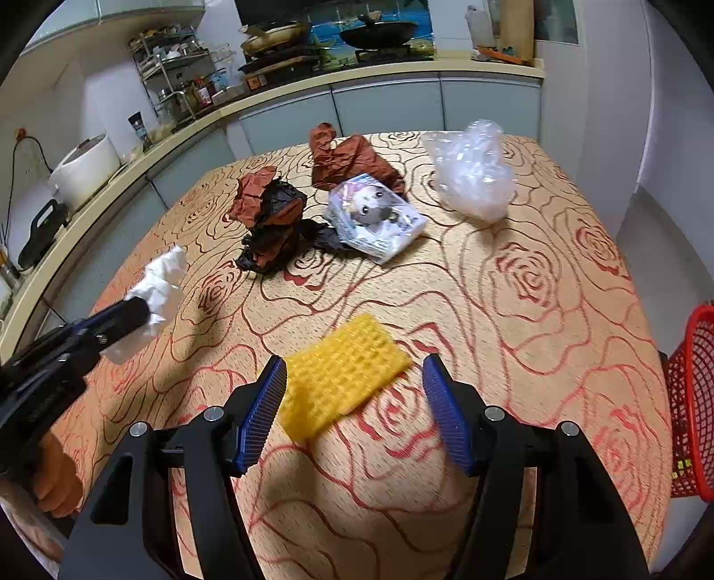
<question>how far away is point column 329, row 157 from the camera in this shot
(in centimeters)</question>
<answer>22.7 cm, roughly.</answer>
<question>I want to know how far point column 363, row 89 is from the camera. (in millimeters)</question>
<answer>722 mm.</answer>
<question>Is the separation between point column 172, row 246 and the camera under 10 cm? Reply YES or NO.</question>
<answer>NO</answer>
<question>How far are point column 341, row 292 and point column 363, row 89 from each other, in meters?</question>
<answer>Around 0.851 m.</answer>
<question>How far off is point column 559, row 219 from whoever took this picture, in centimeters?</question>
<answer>Point column 559, row 219 sits about 20.0 cm away.</answer>
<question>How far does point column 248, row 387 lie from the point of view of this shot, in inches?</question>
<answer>Maybe 3.7 in.</answer>
